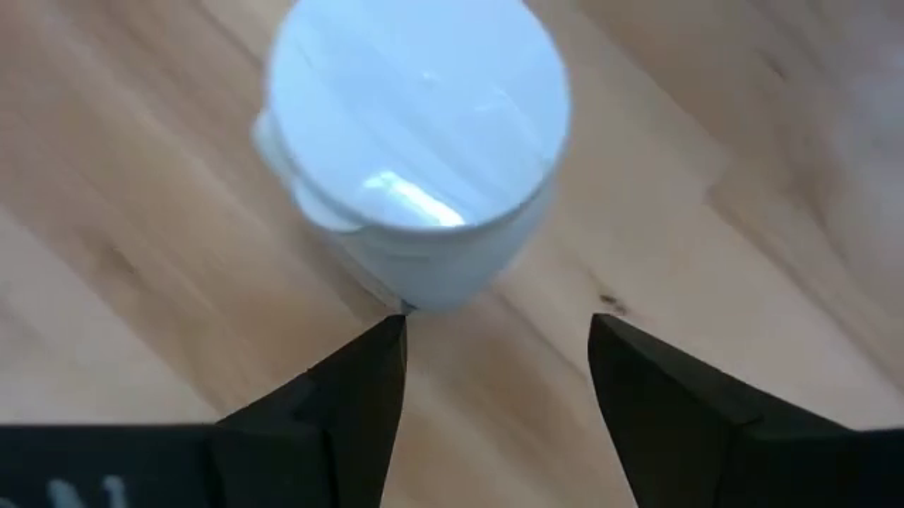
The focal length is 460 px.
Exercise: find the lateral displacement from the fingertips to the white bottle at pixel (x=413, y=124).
Something like 0.7 in to the left.
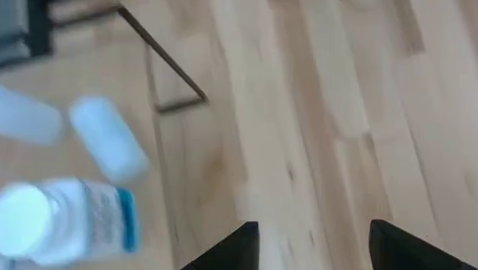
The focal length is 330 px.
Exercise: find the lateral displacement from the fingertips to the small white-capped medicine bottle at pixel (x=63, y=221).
Something like 5.3 in to the left.
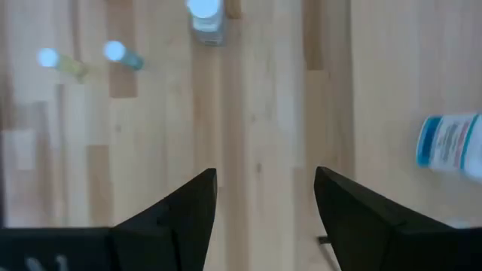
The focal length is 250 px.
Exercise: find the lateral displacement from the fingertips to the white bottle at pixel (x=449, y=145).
Something like 6.2 in to the right.
